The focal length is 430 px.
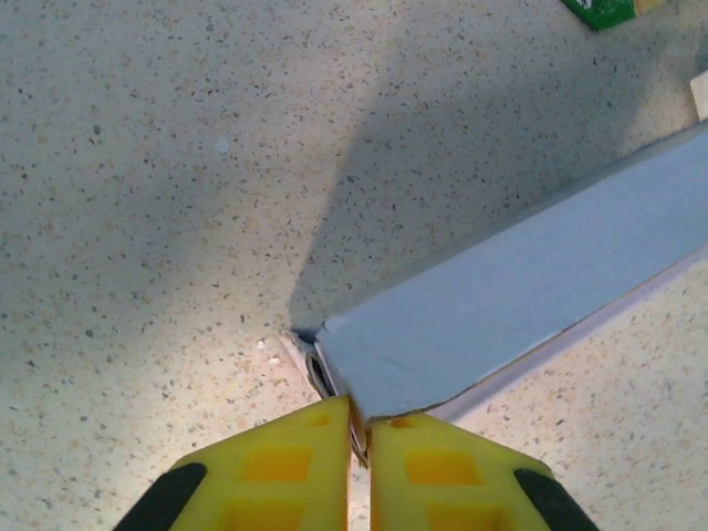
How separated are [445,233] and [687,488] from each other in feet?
0.69

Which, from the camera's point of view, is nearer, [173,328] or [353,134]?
[173,328]

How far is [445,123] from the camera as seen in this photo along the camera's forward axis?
0.26 metres

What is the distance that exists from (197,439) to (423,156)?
0.647ft

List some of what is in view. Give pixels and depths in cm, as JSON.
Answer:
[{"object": "box", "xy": [520, 299], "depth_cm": 10.9}]

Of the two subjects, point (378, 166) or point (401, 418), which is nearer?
point (401, 418)

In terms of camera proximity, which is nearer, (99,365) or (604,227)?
(604,227)

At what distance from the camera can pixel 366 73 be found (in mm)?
258

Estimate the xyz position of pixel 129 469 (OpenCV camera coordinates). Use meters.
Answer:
(-0.107, 0.098, 0.203)

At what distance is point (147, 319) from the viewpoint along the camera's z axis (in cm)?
21.5

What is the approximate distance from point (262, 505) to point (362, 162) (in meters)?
0.21

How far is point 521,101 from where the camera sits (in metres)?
0.28

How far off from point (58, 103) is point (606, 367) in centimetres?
34.2

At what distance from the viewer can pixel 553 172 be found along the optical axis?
27.3 centimetres

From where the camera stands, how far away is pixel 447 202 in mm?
255

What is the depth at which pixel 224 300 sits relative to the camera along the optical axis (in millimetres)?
223

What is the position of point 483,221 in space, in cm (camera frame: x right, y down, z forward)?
(7.8, -2.6, 25.8)

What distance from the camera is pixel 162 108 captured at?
232 millimetres
